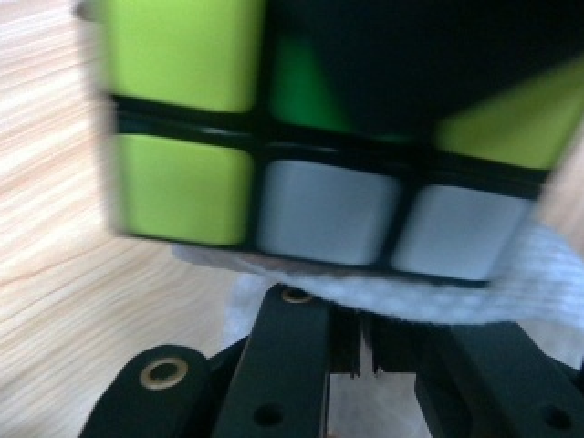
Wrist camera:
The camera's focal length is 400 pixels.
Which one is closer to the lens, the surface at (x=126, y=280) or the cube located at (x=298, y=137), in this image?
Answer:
Looks like the cube located at (x=298, y=137).
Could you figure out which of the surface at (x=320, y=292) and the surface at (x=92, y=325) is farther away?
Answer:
The surface at (x=92, y=325) lies farther out.
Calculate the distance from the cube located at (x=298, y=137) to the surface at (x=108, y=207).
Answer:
About 147 mm apart.
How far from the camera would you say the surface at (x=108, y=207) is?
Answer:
Around 168 mm.
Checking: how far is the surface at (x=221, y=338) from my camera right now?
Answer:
Somewhere near 132 mm.
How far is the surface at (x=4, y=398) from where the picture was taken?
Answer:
Somewhere near 119 mm.
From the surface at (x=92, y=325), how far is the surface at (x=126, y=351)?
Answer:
It comes to 16 mm.
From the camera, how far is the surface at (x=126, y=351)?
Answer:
129 mm or so.
